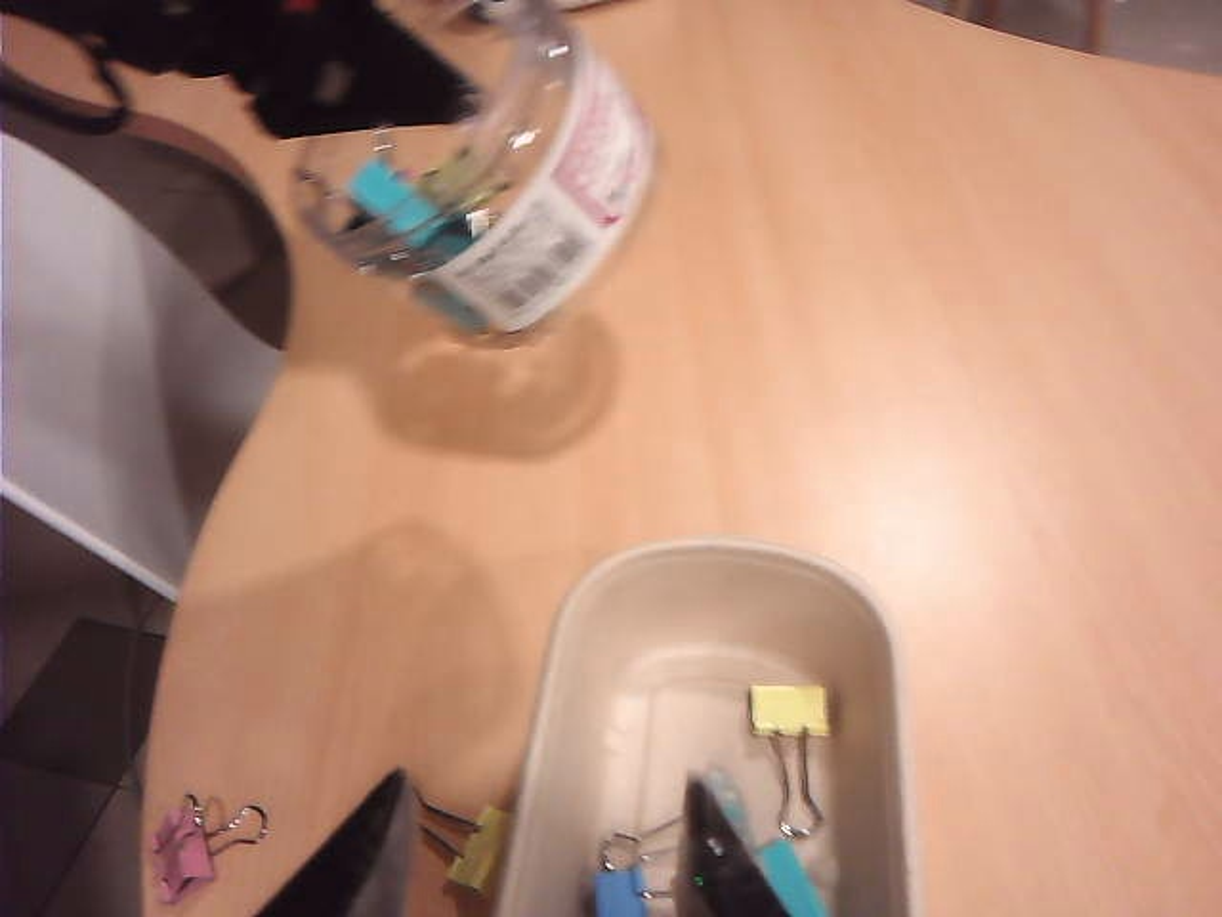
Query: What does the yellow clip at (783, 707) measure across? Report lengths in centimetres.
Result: Just about 1.6 centimetres.
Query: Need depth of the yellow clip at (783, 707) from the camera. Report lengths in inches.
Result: Roughly 12.0 inches from the viewpoint.
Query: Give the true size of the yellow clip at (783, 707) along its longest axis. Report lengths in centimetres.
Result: It's about 2.7 centimetres long.
